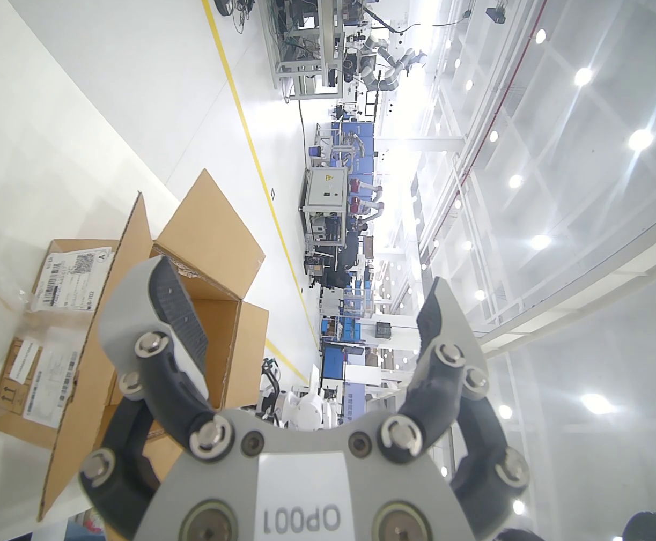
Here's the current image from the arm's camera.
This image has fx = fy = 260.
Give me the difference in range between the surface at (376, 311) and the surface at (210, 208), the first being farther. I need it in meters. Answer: 7.40 m.
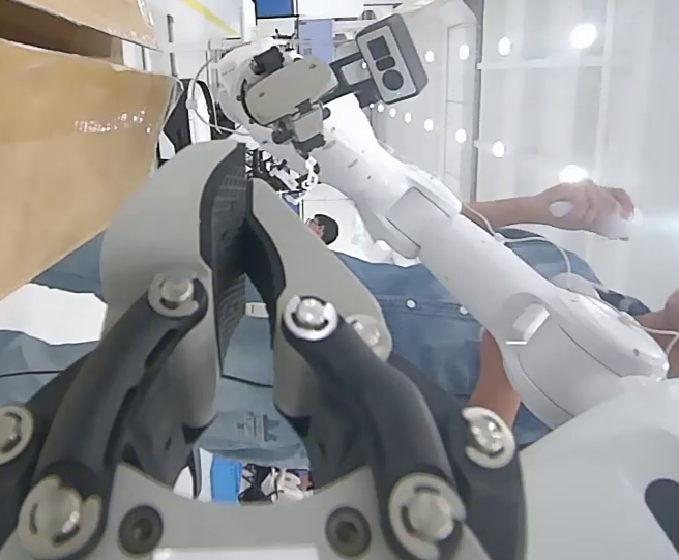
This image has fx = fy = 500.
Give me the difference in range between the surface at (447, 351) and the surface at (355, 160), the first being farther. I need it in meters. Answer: 0.19 m.
